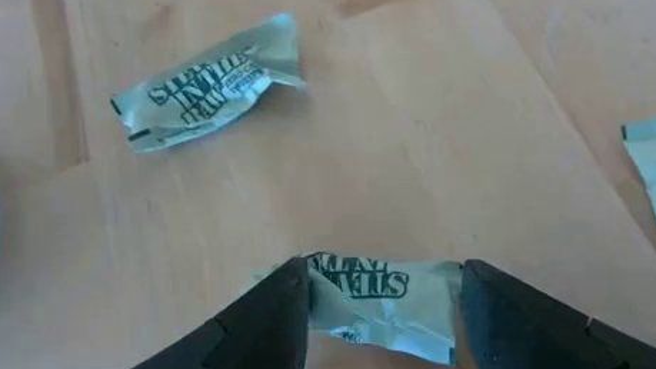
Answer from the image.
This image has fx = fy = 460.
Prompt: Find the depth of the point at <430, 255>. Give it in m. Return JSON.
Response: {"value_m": 0.112}

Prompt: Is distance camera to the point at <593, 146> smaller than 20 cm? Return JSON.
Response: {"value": true}

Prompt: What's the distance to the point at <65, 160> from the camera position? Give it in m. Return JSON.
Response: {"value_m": 0.143}

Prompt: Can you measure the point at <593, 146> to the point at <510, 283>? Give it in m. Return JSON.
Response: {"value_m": 0.051}

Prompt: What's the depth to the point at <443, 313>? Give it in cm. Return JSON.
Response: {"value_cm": 9.7}

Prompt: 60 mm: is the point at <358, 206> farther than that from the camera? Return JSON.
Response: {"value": true}

